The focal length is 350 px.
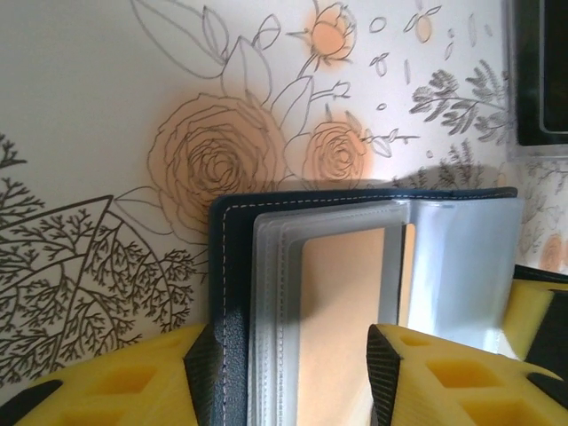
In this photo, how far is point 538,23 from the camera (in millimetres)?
160

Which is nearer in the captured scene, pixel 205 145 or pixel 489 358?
pixel 489 358

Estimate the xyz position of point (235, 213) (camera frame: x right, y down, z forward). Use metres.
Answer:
(-0.014, 0.000, 0.092)

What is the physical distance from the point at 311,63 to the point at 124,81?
0.181 feet

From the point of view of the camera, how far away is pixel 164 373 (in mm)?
65

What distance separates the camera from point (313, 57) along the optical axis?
106 millimetres

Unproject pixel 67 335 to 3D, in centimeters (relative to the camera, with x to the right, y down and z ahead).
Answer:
(-5.1, 2.8, 8.0)

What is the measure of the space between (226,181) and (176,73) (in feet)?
0.10

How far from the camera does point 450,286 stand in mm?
140

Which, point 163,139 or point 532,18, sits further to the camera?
point 532,18

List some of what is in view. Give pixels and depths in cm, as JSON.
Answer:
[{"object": "orange-tan card", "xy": [346, 302], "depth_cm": 10.5}]

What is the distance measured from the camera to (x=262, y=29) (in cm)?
9.5

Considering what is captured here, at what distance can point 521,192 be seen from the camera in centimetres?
20.3

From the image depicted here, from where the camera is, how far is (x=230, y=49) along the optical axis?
0.09m

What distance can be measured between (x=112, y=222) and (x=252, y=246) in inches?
1.37

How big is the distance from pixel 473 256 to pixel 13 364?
0.503 ft

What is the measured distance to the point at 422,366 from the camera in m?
0.07

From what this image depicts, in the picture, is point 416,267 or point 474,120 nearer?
point 416,267
